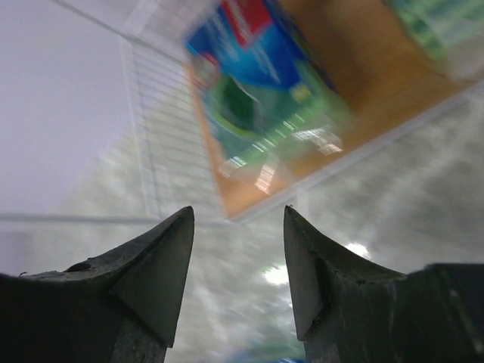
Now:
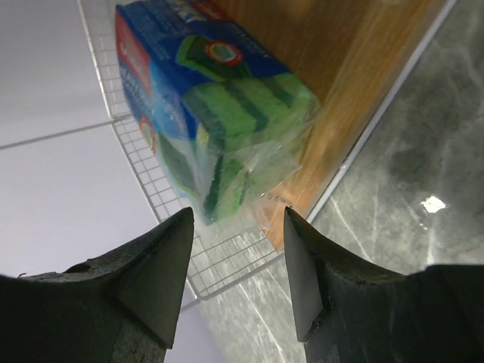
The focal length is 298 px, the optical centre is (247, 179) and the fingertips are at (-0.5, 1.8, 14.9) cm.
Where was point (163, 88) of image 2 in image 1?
[271, 43]
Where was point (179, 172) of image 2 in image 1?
[233, 111]
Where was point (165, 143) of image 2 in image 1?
[230, 84]
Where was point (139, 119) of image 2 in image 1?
[201, 55]
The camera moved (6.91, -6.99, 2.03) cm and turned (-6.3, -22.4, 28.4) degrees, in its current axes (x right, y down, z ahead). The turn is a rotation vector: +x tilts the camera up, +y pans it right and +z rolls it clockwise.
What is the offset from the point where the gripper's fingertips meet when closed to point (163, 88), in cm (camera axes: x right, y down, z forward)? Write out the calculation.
Same point in image 1: (271, 43)
Lens distortion: small
Without the rotation = (271, 43) rotated by (6.3, 22.4, -28.4) degrees = (309, -34)
Disparity in x = 309 - 163 = 146 px
Pixels from centre = 309 - 247 = 62 px
Depth = (focal length * move right - pixels from centre * move ahead) / disparity = (298 * 6.91 - 62 * 2.03) / 146 = (2059.18 - 125.86) / 146 = 1933.32 / 146 = 13.2 cm
Right of the camera = (x - centre x) * depth / focal length = (163 - 247) * 13.2 / 298 = -3.7 cm
Down from the camera = (y - centre y) * depth / focal length = (88 - 179) * 13.2 / 298 = -4.0 cm
From the fingertips = (right, down, depth) - fingertips = (-3.7, -4.0, 13.2) - (-0.5, 1.8, 14.9) = (-3.2, -5.8, -1.7) cm
Between the fingers? no
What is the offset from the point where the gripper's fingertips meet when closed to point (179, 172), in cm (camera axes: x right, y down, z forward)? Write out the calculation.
Same point in image 1: (233, 111)
Lens distortion: small
Without the rotation = (233, 111) rotated by (6.3, 22.4, -28.4) degrees = (308, 60)
Disparity in x = 308 - 179 = 129 px
Pixels from centre = 308 - 247 = 61 px
Depth = (focal length * move right - pixels from centre * move ahead) / disparity = (298 * 6.91 - 61 * 2.03) / 129 = (2059.18 - 123.83) / 129 = 1935.35 / 129 = 15.0 cm
Right of the camera = (x - centre x) * depth / focal length = (179 - 247) * 15.0 / 298 = -3.4 cm
Down from the camera = (y - centre y) * depth / focal length = (172 - 179) * 15.0 / 298 = -0.4 cm
From the fingertips = (right, down, depth) - fingertips = (-3.4, -0.4, 15.0) - (-0.5, 1.8, 14.9) = (-2.9, -2.2, 0.1) cm
Between the fingers? no
